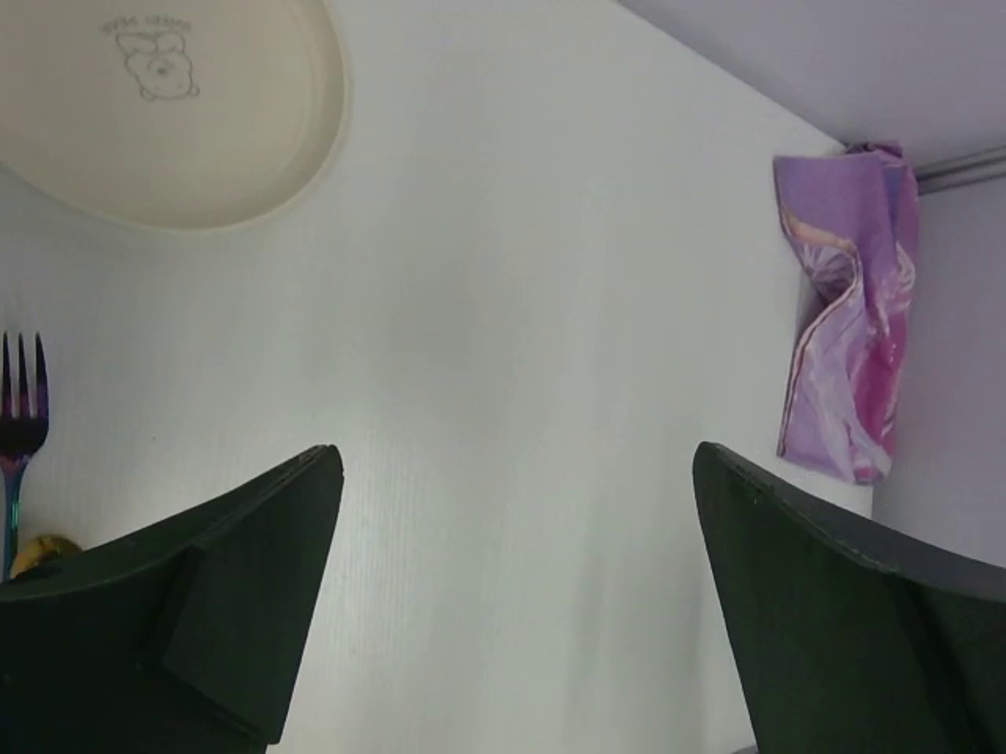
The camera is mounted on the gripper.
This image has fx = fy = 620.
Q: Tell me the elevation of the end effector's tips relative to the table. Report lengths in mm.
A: 265
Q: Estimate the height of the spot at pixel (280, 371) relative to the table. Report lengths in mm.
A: 0
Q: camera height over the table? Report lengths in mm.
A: 388
